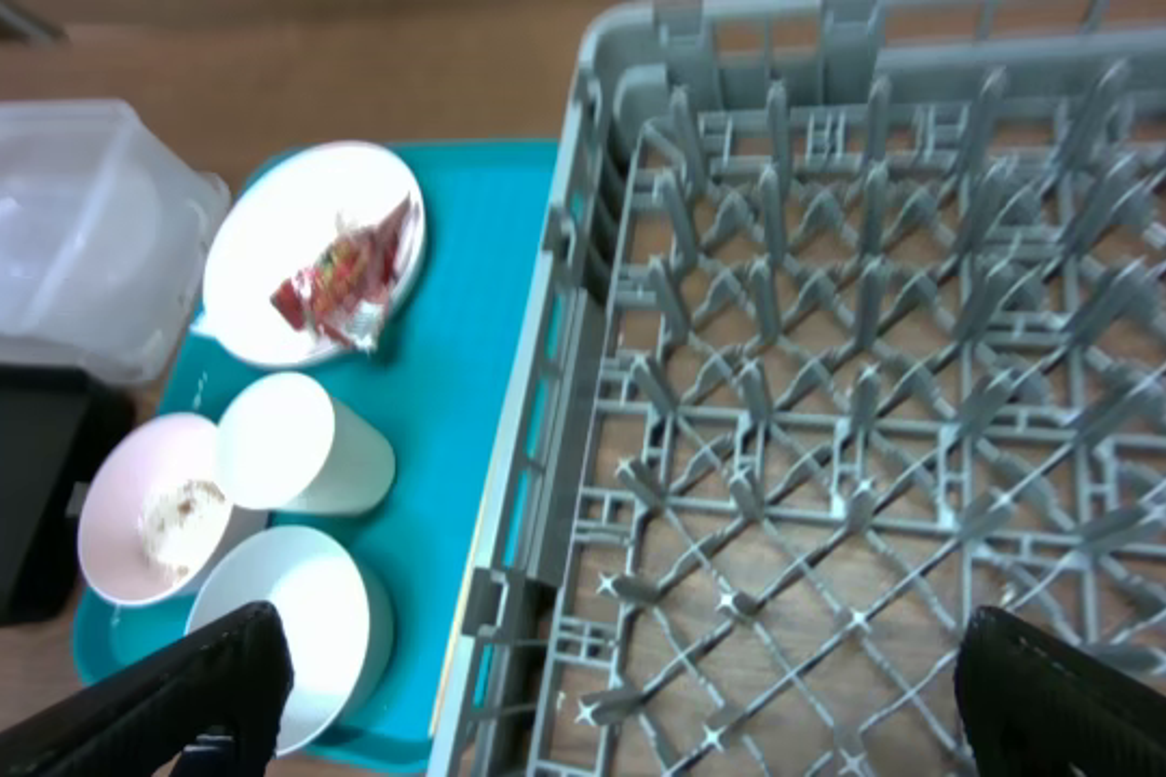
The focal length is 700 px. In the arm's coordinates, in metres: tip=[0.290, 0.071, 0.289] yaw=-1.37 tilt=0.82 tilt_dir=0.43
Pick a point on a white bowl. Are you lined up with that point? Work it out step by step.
White bowl: at (292, 570)
Spot straight below the gripper: (755, 652)
Offset right in the picture ≈ -0.279 m
Offset up in the picture ≈ 0.045 m
Picture right, in the arm's axes = (cos(yaw), sin(yaw)) = (cos(-1.37), sin(-1.37)) = (0.199, -0.980)
Picture up, in the arm's axes = (-sin(yaw), cos(yaw)) = (0.980, 0.199)
Move = offset right · picture right + offset up · picture up = -0.279 · (0.199, -0.980) + 0.045 · (0.980, 0.199) = (-0.011, 0.282) m
New position = tip + move = (0.290, 0.071) + (-0.011, 0.282) = (0.279, 0.353) m
Length of the move = √((-0.011)² + 0.282²) = 0.282 m
Lined up (within 0.02 m)? 0.282 ≥ 0.02, so no
